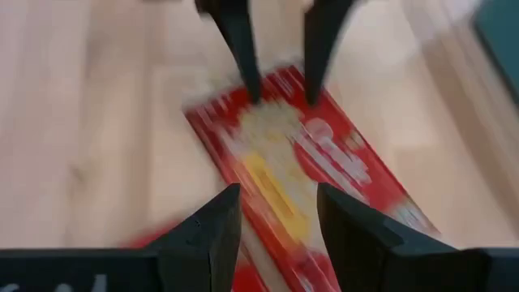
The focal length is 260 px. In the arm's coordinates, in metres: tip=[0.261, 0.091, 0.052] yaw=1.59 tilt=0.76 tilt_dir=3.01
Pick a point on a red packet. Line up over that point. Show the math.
Red packet: at (300, 169)
Where the gripper would land: (262, 212)
Offset right in the picture: about 0.027 m
Offset up in the picture: about 0.029 m
Picture right, in the arm's axes = (cos(yaw), sin(yaw)) = (cos(1.59), sin(1.59)) = (-0.019, 1.000)
Picture up, in the arm's axes = (-sin(yaw), cos(yaw)) = (-1.000, -0.019)
Move = offset right * picture right + offset up * picture up = 0.027 * (-0.019, 1.000) + 0.029 * (-1.000, -0.019) = (-0.030, 0.026) m
New position = tip + move = (0.261, 0.091) + (-0.030, 0.026) = (0.231, 0.117) m
Length of the move = sqrt((-0.030)^2 + 0.026^2) = 0.040 m
Lined up already (within 0.02 m)? 0.040 >= 0.02, so no
